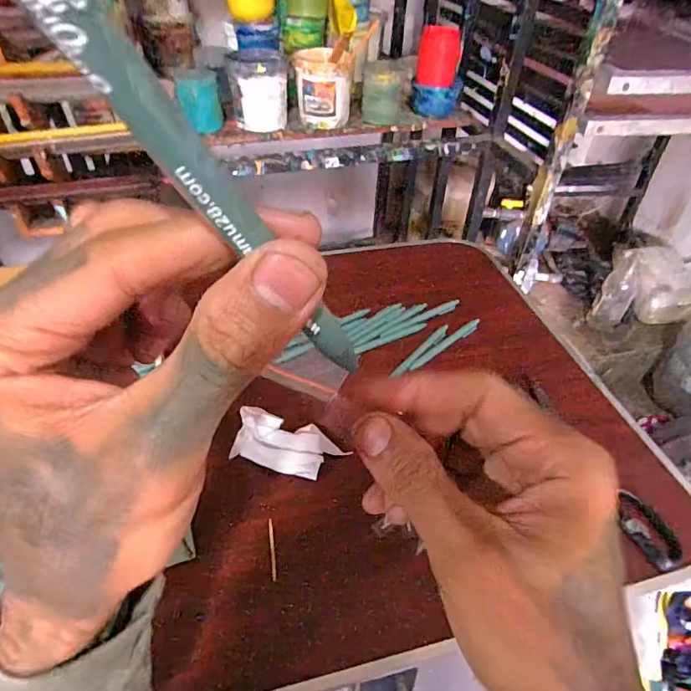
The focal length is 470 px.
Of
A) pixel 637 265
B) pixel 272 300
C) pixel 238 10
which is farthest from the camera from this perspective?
pixel 637 265

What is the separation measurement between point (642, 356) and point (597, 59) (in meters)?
0.90

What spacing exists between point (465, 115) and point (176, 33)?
2.261ft

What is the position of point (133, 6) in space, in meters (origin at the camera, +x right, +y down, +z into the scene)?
(-0.458, -0.733, 1.009)

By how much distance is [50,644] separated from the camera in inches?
5.56

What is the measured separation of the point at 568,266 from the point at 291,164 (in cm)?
107.1

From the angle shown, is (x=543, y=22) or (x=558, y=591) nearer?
(x=558, y=591)

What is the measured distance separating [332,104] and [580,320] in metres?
1.00

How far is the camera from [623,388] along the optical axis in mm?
1376

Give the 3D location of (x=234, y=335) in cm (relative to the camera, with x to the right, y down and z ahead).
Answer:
(-2.6, -0.2, 11.1)

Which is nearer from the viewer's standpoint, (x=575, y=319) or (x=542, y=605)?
(x=542, y=605)

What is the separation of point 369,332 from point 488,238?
1.07 metres

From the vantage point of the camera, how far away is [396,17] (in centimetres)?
126.5

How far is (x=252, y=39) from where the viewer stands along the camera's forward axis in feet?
3.15

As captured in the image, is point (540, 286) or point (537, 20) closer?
point (537, 20)

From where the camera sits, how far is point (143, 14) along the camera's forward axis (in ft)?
3.37

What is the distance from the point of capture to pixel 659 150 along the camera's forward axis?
138.9cm

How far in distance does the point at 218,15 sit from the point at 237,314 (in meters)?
1.36

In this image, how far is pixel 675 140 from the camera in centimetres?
144.8

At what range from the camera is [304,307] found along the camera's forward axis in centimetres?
11.7

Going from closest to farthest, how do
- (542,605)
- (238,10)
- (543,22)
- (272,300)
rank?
(272,300) → (542,605) → (543,22) → (238,10)

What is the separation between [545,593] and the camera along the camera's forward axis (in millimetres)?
144

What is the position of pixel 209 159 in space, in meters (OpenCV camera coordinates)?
(-0.261, -0.357, 0.895)
